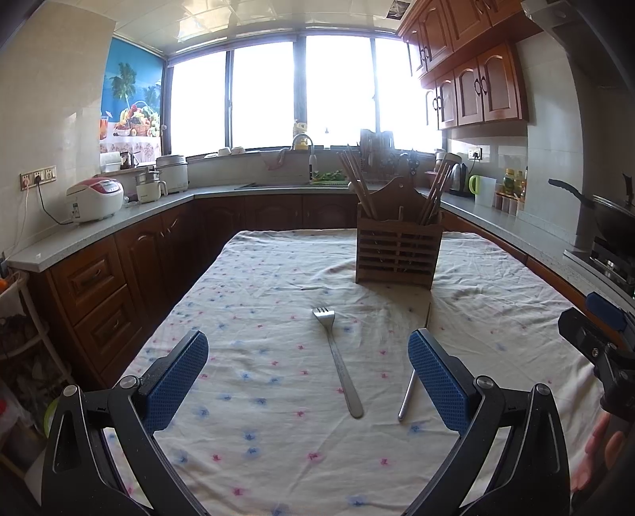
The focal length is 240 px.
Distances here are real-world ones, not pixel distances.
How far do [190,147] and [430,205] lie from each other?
2.33 metres

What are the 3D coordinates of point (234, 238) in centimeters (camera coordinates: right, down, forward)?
(-20.1, -6.2, 67.2)

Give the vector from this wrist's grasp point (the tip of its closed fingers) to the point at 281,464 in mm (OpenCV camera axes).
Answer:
(-19, 127, 13)

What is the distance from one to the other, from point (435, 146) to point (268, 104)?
1.55 metres

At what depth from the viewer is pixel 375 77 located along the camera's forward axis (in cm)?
166.5

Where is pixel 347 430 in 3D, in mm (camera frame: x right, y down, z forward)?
(36, 148, 174)

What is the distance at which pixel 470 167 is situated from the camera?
1473 millimetres

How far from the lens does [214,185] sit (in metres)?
1.96

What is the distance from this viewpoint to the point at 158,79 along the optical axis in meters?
1.56

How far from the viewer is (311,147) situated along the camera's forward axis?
1.70 meters

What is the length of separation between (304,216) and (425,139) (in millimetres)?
1417

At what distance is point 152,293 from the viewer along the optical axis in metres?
1.06

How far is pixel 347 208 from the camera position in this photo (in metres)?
1.41

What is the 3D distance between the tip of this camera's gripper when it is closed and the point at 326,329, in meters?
0.18

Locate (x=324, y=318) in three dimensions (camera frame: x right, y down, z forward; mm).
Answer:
(25, 76, 315)

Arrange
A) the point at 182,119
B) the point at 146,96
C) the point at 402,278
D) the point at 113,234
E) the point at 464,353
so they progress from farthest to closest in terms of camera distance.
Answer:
1. the point at 182,119
2. the point at 146,96
3. the point at 113,234
4. the point at 402,278
5. the point at 464,353

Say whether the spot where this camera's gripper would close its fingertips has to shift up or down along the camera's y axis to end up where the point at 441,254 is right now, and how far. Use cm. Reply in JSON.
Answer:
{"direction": "up", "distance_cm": 5.0}

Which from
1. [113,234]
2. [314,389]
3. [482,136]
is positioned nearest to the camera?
[314,389]

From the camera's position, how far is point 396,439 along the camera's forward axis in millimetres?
159

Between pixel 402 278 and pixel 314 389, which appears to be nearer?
pixel 314 389

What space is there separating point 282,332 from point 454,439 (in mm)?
239

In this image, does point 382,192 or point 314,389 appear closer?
point 314,389

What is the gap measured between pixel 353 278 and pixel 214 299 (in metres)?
0.25

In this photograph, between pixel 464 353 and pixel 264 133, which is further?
pixel 264 133

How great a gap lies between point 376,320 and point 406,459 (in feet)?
0.68

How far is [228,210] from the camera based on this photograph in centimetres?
146.1

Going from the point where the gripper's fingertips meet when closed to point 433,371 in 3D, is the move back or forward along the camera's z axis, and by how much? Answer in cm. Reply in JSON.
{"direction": "back", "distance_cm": 5.1}
